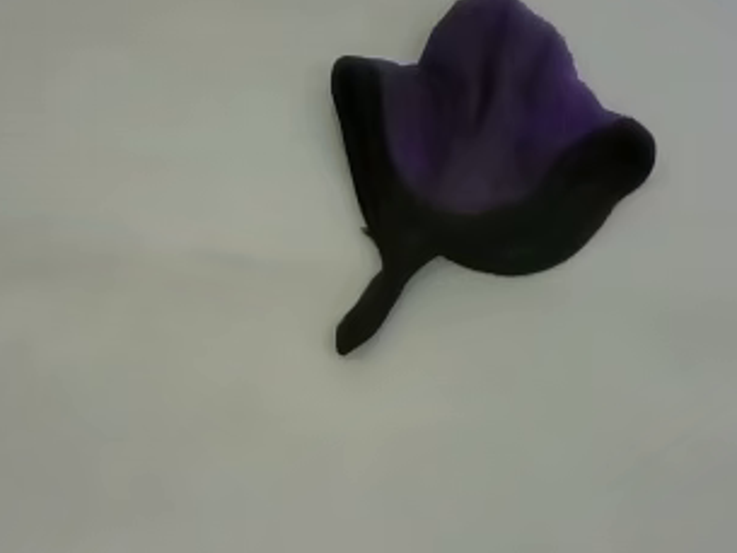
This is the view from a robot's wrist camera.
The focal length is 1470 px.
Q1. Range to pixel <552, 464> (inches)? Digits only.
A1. 20.4

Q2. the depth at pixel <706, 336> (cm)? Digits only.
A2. 55.0

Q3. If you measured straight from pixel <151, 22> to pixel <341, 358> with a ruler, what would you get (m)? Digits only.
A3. 0.179

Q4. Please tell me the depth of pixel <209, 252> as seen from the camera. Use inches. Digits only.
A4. 21.9

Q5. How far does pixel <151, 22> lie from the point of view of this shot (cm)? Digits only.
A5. 61.8

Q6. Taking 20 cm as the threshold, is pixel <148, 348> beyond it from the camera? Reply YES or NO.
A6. YES.

